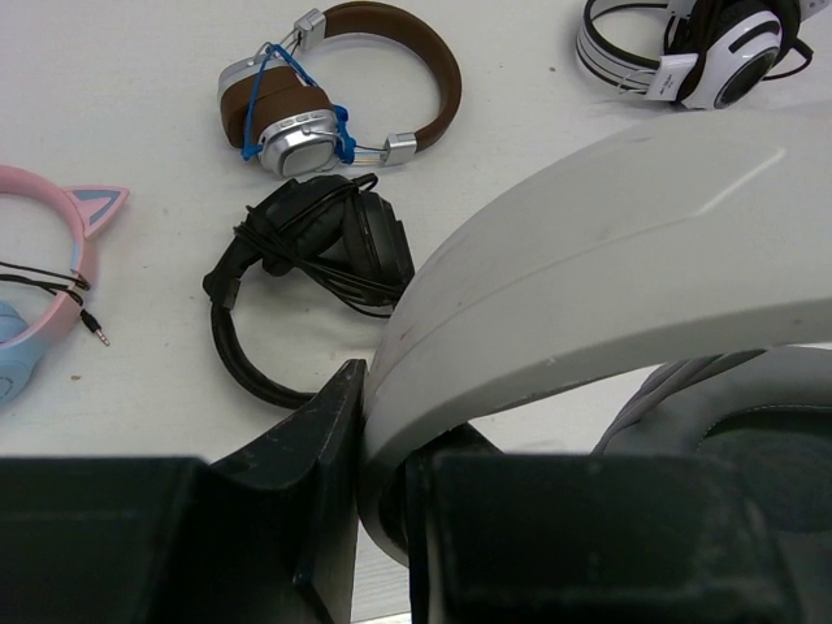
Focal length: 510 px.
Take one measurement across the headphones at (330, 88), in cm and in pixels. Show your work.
Real size: about 21.9 cm
Opposite edges: (218, 102), (458, 73)
Apparent size = sqrt((458 - 218)^2 + (102 - 73)^2) = 242 px
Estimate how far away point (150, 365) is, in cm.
40.4
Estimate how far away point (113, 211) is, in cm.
40.2
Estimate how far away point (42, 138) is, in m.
0.437
